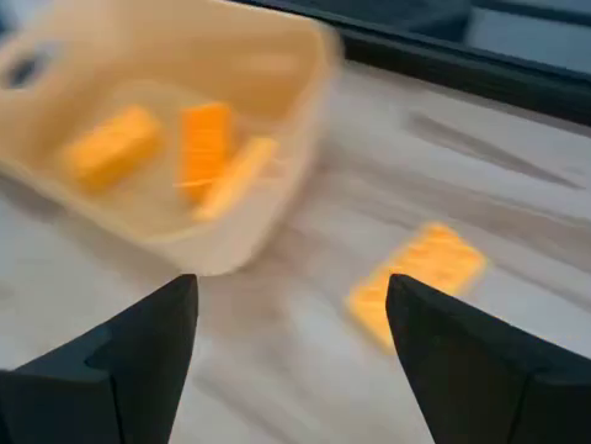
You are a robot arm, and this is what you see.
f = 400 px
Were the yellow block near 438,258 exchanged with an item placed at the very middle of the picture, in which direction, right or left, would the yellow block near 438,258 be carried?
Left.
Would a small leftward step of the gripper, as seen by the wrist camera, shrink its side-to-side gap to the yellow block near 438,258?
No.
